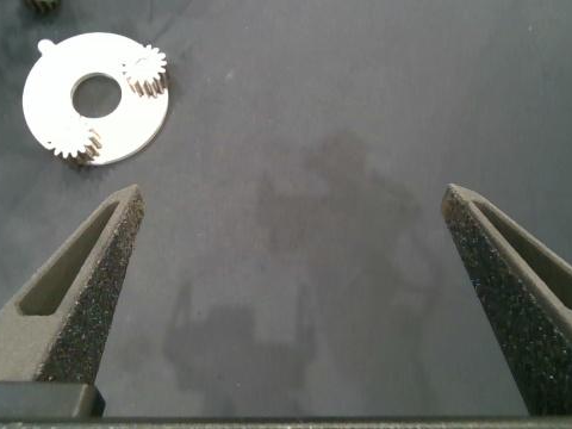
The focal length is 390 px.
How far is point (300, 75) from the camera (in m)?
0.400
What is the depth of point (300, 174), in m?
0.378
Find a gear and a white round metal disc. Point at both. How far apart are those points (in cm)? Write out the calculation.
Gear: pixel (147, 75), depth ≈ 36.5 cm
White round metal disc: pixel (91, 55), depth ≈ 38.4 cm
Offset in the image plane ≈ 6.7 cm
Depth offset = 38.4 - 36.5 = 1.9 cm
Total distance = sqrt(offset in the image plane^2 + depth offset^2) = sqrt(6.7^2 + 1.9^2) = 7.0 cm
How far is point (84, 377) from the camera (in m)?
0.082
